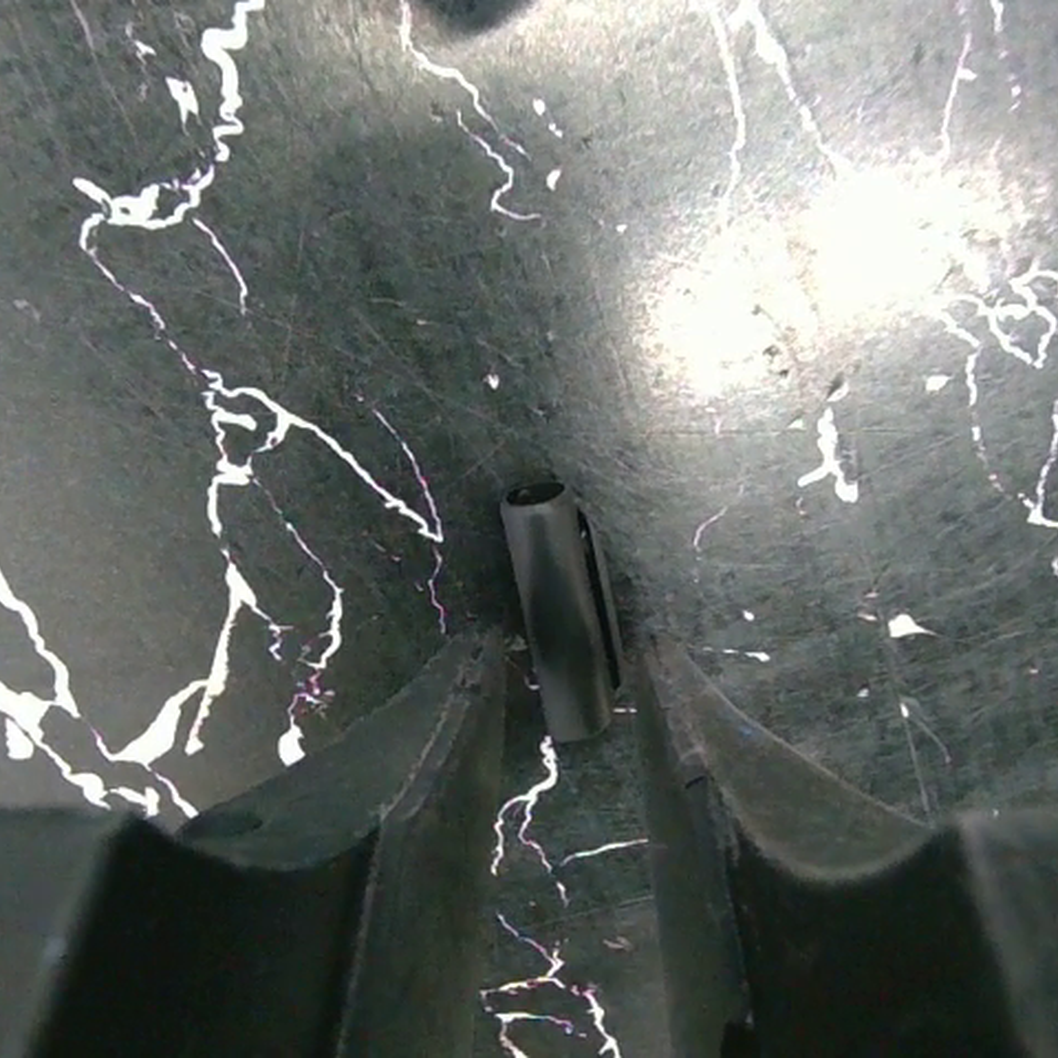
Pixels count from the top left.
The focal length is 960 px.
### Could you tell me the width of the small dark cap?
About 1.4 cm.

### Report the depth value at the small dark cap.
About 14.6 cm.

